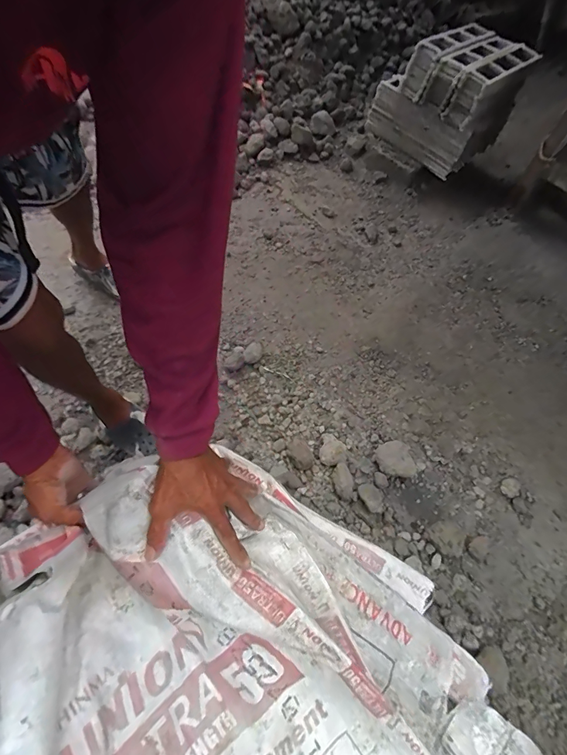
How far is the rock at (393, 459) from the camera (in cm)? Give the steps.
Edges: (375, 460), (414, 460)
Actual size ~ 9.4 cm
Size in the image = 414 - 375 = 39 px
Focal length ~ 370 px
Depth = focal length * actual size / size in the image = 370 * 9.4 / 39 = 89.2 cm
